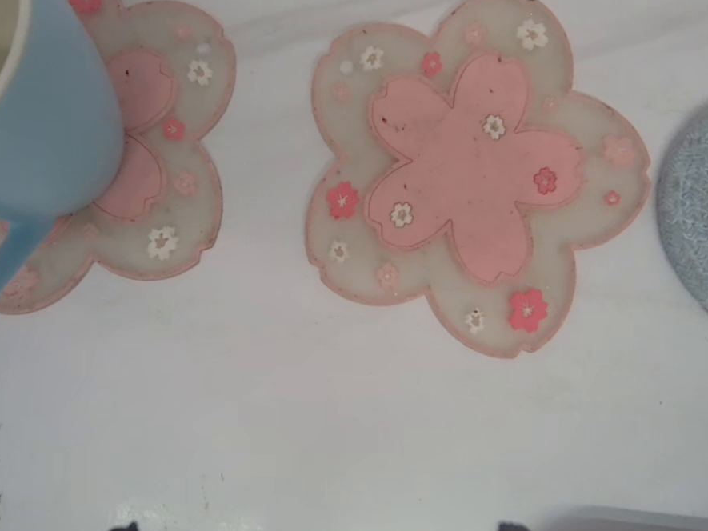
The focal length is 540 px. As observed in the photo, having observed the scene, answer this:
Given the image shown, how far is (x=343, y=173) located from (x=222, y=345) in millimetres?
88

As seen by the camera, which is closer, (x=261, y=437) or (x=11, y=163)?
(x=11, y=163)

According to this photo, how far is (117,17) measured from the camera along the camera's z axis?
0.240m

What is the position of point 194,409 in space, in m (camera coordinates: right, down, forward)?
(-0.068, 0.057, 0.226)

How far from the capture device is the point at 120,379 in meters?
0.225

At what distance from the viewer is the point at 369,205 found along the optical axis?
239 mm

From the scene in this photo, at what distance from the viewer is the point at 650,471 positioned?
0.236 meters

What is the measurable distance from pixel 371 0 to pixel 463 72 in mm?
54

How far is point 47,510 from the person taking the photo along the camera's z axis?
218 mm

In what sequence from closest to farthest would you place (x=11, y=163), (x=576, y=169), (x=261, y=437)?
1. (x=11, y=163)
2. (x=261, y=437)
3. (x=576, y=169)

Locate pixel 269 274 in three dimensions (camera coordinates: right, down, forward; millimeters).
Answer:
(-38, 3, 234)

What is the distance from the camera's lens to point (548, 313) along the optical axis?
24.0 cm

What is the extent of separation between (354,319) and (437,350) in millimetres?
38

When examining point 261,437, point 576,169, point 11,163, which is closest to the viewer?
point 11,163

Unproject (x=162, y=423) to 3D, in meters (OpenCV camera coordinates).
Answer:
(-0.082, 0.062, 0.224)

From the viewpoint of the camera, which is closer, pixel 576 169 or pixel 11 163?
pixel 11 163

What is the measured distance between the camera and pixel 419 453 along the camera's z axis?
0.230 m

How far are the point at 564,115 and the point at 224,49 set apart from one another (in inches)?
6.19

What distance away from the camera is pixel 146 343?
0.227 metres

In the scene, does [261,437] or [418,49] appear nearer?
[261,437]

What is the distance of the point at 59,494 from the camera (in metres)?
0.218

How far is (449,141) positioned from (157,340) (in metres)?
0.152

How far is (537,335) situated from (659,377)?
0.054m
